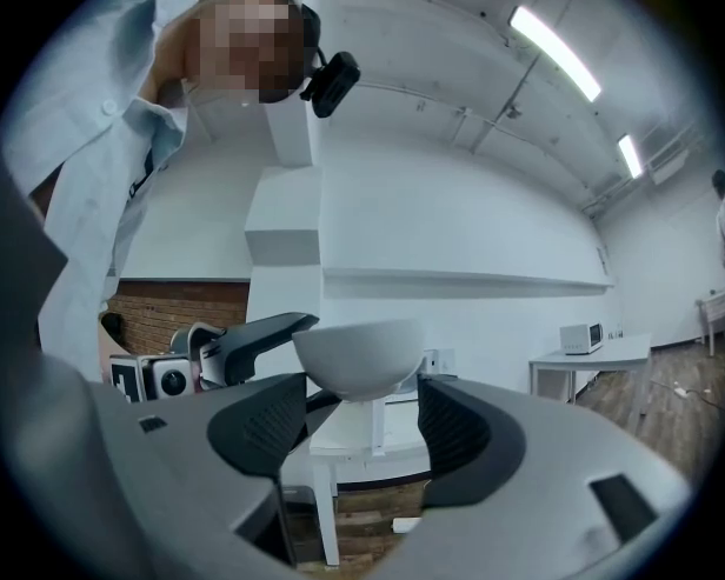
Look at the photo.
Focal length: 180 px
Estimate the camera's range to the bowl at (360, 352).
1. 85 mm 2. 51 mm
1
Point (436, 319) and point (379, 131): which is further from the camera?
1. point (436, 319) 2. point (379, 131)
2
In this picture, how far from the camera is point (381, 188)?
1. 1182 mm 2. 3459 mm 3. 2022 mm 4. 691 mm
1
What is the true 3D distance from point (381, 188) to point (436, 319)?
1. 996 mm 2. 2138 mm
1
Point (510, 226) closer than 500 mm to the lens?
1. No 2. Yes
1
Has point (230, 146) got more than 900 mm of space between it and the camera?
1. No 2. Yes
2
